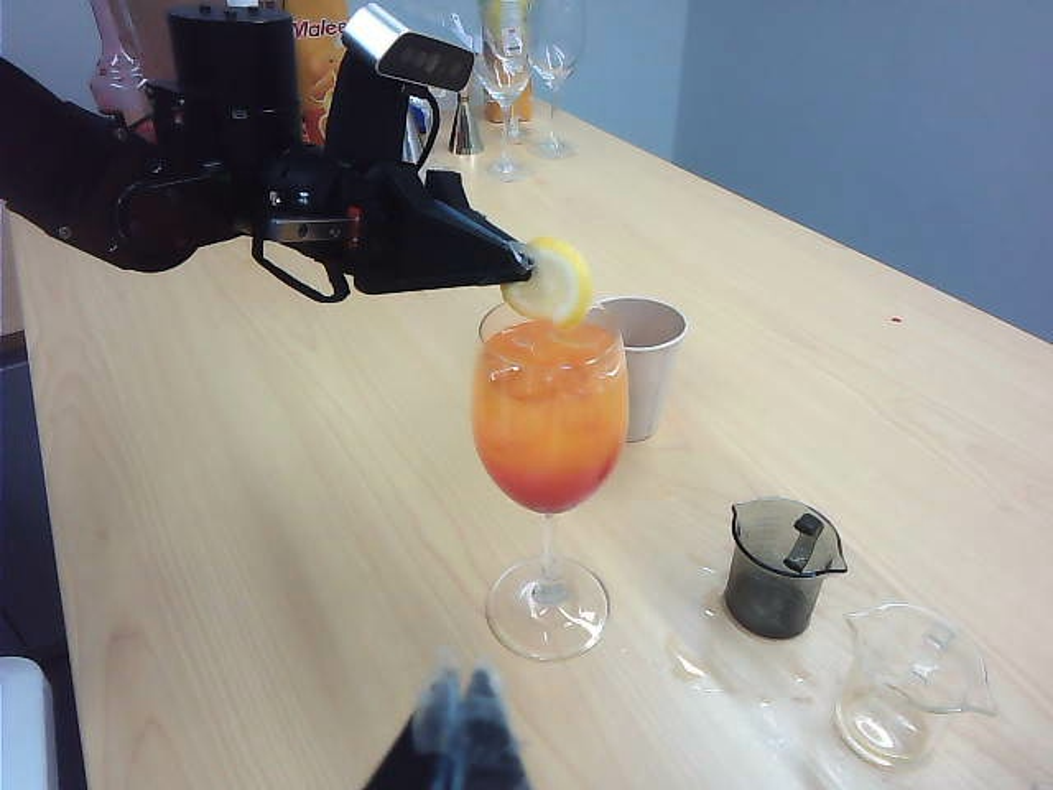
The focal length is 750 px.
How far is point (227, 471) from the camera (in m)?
0.557
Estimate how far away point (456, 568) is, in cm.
48.1
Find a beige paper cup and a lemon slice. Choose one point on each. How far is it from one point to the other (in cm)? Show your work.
Beige paper cup: at (652, 325), depth: about 57.1 cm
Lemon slice: at (556, 292), depth: about 34.9 cm
Offset in the image plane: about 7.9 cm
Depth offset = 57.1 - 34.9 = 22.2 cm
Straight-line distance = sqrt(offset in the image plane^2 + depth offset^2) = sqrt(7.9^2 + 22.2^2) = 23.6 cm
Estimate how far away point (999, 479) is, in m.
0.542
